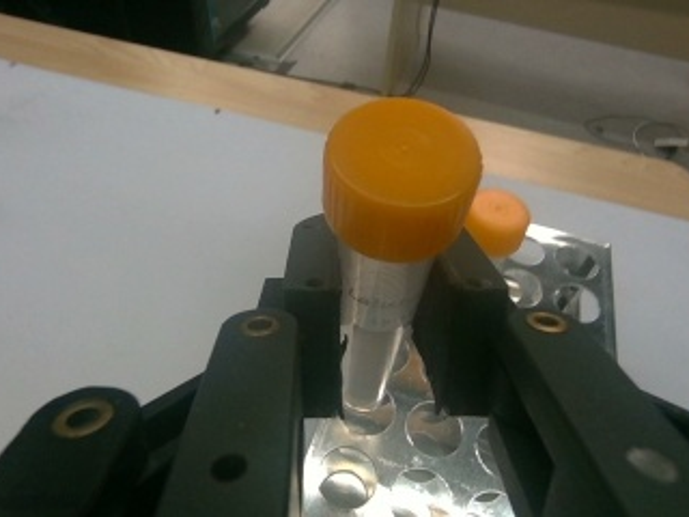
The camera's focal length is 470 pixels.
**Which one is farther, camera-wise: the orange-capped tube located at column 392, row 248 or the metal rack located at column 575, row 291?**
metal rack

**Which one is farther, camera-wise: pixel column 26, row 304 or pixel column 530, row 35?**
pixel column 530, row 35

**Which one is farther, camera-wise: pixel column 638, row 418 or pixel column 82, row 197?**
pixel column 82, row 197

**Which one is farther, camera-wise: pixel column 252, row 255 or pixel column 470, row 449?**
pixel column 252, row 255

**What's the depth to pixel column 369, row 434? [mm] Number only.**
155

**distance from the orange-capped tube located at column 392, row 248 to the metal rack located at column 575, row 291? [mm] Number only.**
163

